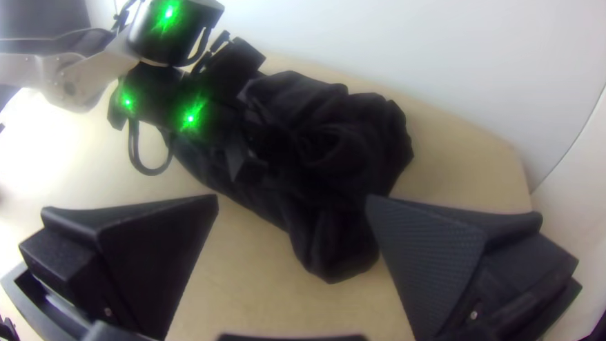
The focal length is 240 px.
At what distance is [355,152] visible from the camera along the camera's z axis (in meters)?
0.239

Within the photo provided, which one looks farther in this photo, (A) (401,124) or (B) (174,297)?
(A) (401,124)

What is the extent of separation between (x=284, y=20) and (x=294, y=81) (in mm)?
288

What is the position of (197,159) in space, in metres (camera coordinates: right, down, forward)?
(-0.120, -0.010, 0.251)

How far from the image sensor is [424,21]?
1.191ft

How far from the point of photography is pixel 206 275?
0.194 m

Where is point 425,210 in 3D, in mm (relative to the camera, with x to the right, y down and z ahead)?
(39, 14, 68)

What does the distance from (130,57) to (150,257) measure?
0.155m

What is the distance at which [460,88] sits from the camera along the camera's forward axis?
430 mm

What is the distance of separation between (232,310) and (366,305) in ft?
0.394

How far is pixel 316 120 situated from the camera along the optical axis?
269mm

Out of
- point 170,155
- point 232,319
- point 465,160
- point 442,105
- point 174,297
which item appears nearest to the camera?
point 174,297

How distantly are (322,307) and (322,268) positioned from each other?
0.054 m

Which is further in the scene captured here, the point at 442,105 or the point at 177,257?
the point at 442,105

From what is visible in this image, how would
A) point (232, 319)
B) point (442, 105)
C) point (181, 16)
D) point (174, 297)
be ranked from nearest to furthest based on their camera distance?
1. point (174, 297)
2. point (181, 16)
3. point (232, 319)
4. point (442, 105)

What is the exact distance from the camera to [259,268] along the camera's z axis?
8.12 inches

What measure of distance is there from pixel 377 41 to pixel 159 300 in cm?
54.3

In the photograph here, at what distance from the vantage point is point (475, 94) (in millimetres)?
418

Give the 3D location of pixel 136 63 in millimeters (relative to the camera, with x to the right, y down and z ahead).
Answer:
(-129, -78, 136)

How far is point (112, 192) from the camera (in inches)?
8.95

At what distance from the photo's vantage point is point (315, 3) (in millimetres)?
430

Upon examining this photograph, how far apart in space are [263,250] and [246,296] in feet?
0.161

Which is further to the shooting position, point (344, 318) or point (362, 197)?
point (362, 197)
